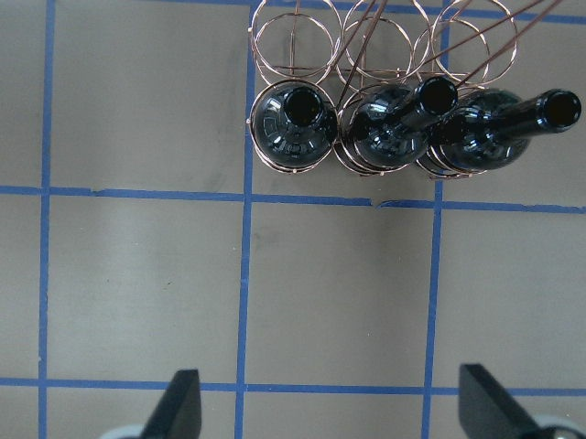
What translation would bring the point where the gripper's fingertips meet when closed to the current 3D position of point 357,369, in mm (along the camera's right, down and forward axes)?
(64, 133, 377)

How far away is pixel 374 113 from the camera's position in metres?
0.353

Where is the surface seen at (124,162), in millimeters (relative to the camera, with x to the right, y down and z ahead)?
(-212, -66, 515)

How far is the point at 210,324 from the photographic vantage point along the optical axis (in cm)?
52.7

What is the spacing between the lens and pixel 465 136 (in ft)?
1.206

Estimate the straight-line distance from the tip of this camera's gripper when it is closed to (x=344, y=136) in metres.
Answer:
0.298

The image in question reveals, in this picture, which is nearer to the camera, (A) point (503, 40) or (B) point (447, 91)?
(B) point (447, 91)

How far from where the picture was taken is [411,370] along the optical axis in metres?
0.539

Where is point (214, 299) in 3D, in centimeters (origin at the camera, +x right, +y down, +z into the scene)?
(-10.4, 10.3, 52.6)

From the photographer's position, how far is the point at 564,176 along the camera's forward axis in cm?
53.6

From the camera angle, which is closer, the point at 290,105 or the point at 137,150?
the point at 290,105

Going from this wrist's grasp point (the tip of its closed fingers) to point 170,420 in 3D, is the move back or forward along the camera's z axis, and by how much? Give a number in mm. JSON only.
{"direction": "back", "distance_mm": 47}

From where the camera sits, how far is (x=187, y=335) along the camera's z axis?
0.527m

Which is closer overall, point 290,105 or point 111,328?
point 290,105

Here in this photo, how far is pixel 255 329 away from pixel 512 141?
0.358 metres

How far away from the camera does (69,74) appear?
508 mm

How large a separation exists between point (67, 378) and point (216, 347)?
0.189 meters

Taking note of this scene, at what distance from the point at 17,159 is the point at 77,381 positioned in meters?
0.283

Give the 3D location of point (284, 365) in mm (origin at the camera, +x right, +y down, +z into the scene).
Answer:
(-18, 187, 533)

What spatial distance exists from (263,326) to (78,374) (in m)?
0.237

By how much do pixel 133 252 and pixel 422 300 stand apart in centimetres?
36.6

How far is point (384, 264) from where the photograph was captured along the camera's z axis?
53.2cm

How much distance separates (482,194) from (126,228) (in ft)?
1.460

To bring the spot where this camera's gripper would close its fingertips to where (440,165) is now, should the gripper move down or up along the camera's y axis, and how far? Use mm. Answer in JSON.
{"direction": "up", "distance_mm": 113}

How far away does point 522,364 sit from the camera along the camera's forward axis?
54.4cm
